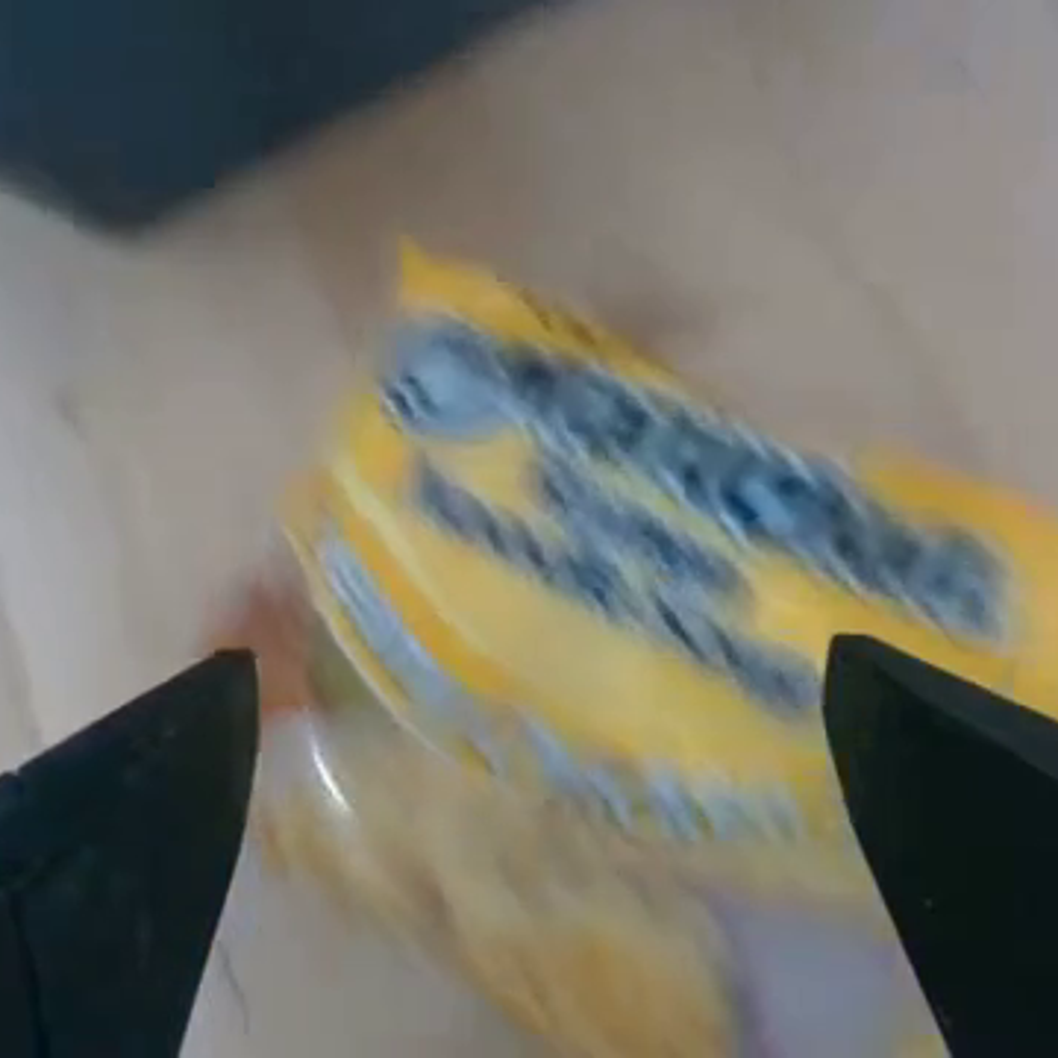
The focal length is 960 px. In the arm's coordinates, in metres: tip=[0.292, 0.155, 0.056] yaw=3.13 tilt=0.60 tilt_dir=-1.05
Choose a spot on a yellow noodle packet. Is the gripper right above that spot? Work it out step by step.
Yellow noodle packet: at (689, 559)
Where the gripper would land: (598, 692)
Gap right in the image ≈ 0.014 m
Gap up in the image ≈ 0.019 m
Image right, in the arm's axes = (cos(yaw), sin(yaw)) = (cos(3.13), sin(3.13)) = (-1.000, 0.012)
Image up, in the arm's axes = (-sin(yaw), cos(yaw)) = (-0.012, -1.000)
Move = gap right × image right + gap up × image up = 0.014 × (-1.000, 0.012) + 0.019 × (-0.012, -1.000) = (-0.014, -0.019) m
New position = tip + move = (0.292, 0.155) + (-0.014, -0.019) = (0.278, 0.136) m
Length of the move = √((-0.014)² + (-0.019)²) = 0.024 m
Lined up (within 0.02 m)? 0.024 ≥ 0.02, so no
